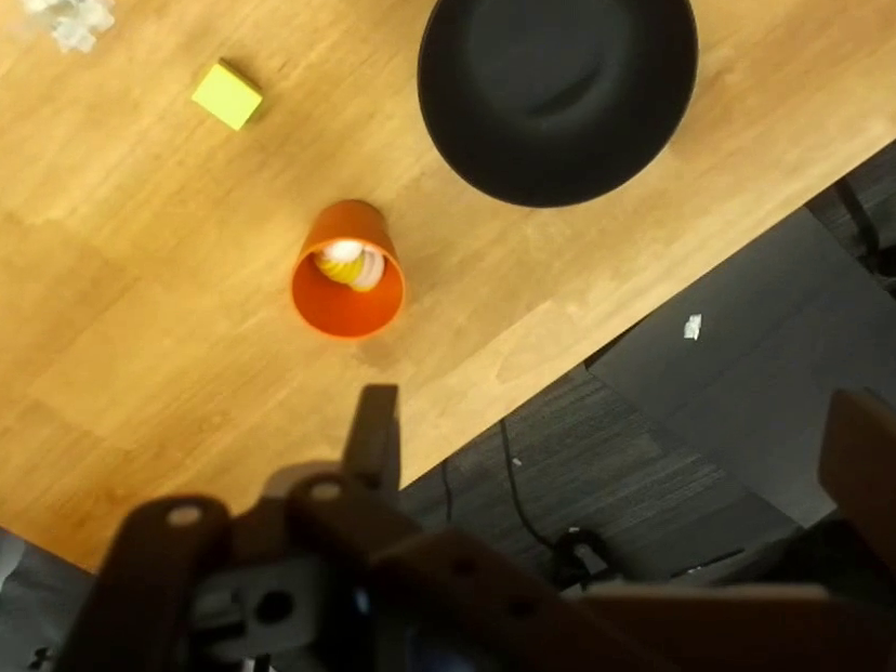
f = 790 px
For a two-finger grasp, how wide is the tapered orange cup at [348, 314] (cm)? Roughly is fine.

Approximately 8 centimeters.

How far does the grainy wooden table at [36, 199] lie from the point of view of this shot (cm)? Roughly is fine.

Approximately 56 centimeters.

